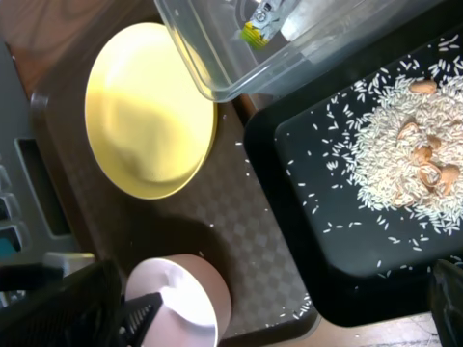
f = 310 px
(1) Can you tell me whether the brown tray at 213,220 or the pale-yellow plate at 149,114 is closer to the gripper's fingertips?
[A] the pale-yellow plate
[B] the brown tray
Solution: [B] the brown tray
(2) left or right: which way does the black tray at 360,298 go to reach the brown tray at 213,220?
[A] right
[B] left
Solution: [B] left
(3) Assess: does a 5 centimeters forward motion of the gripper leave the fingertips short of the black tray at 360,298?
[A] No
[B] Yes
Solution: [B] Yes
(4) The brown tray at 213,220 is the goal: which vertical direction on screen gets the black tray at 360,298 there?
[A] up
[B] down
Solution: [A] up
